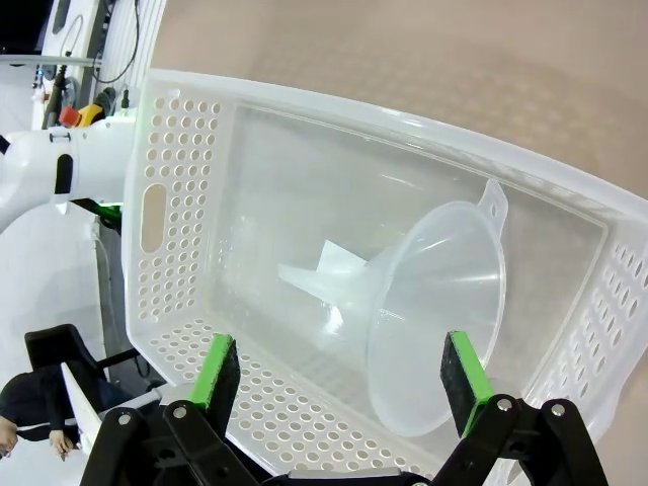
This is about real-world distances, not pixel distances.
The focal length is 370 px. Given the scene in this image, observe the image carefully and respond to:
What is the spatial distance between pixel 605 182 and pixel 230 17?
0.946ft

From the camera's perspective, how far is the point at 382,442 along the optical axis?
236mm

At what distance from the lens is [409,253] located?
20.7 cm

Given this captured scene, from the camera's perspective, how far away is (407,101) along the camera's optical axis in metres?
0.19

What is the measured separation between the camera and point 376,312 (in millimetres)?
220

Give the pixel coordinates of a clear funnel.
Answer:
(435, 305)

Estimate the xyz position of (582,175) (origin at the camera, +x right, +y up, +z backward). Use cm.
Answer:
(8.0, 2.3, -9.3)

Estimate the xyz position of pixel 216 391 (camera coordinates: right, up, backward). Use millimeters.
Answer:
(-36, -47, -110)

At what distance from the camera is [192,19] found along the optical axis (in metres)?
0.28

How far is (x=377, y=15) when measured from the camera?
0.620 ft

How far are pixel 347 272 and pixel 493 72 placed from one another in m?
0.15

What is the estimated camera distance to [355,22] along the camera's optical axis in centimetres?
19.7

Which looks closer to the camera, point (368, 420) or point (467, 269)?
point (467, 269)

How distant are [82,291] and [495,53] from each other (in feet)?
9.71

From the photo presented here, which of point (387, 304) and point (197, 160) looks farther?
point (197, 160)

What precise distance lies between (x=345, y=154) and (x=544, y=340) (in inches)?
6.26

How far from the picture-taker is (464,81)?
17.1 cm

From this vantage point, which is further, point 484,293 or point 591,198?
point 484,293
